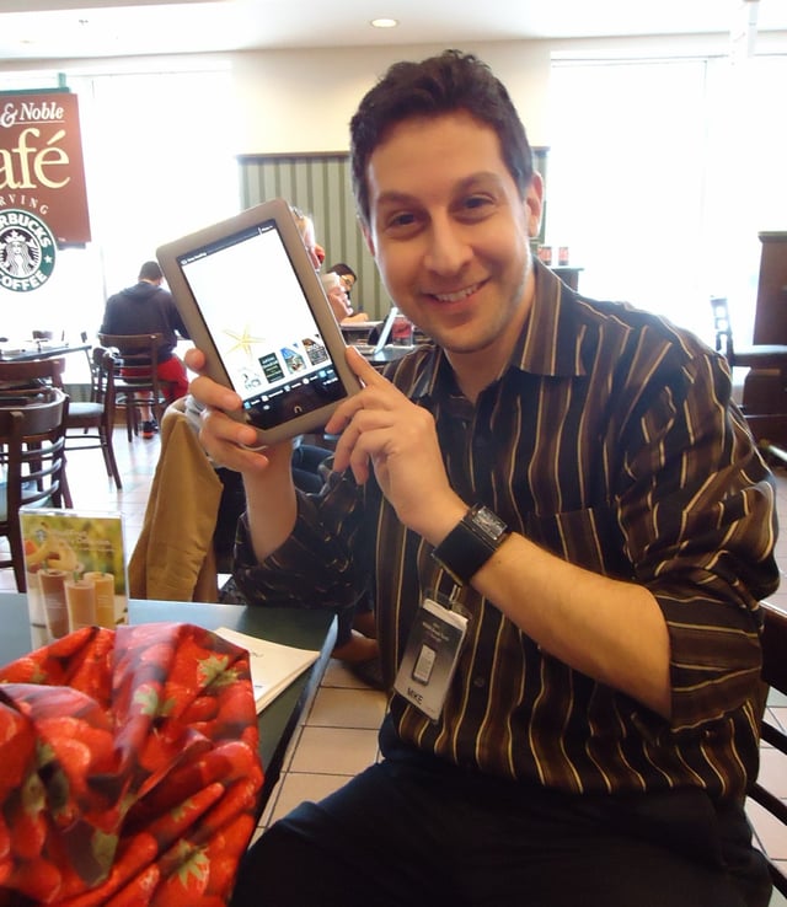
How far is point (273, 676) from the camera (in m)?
0.869
